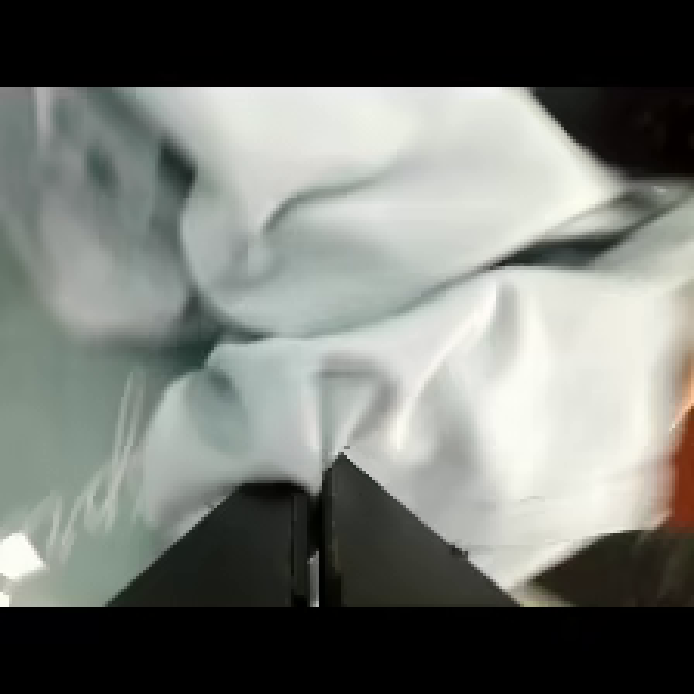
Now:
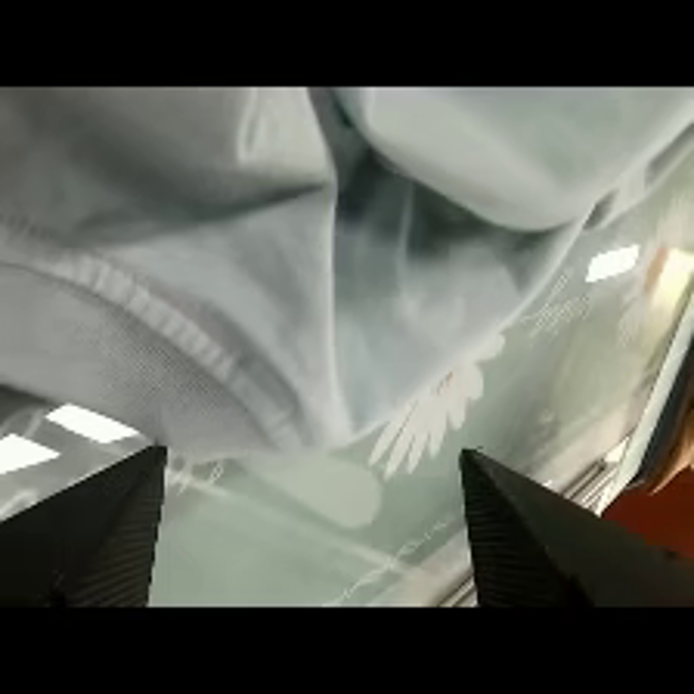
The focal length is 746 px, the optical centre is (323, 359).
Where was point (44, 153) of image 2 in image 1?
out of view
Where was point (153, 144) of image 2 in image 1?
out of view
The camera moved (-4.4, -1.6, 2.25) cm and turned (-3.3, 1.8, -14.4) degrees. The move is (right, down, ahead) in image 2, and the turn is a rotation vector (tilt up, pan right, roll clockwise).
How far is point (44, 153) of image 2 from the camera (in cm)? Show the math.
Same point in image 1: out of view, so can't triangulate
Depth by eye ≈ 14.7 cm
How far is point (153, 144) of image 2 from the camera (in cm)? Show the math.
Same point in image 1: out of view, so can't triangulate
Depth by eye ≈ 16.7 cm
